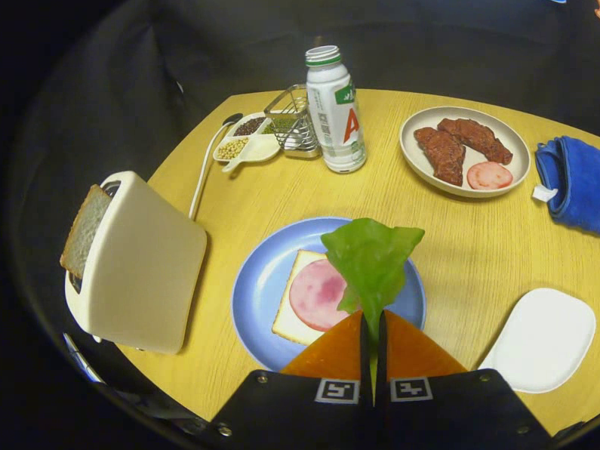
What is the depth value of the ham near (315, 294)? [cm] 24.4 centimetres
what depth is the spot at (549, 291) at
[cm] 15.6 centimetres
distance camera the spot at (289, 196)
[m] 0.365 metres
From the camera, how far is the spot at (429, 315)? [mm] 214 millimetres
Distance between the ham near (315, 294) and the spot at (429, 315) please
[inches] 4.8 inches
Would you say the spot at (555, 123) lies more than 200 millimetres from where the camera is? Yes
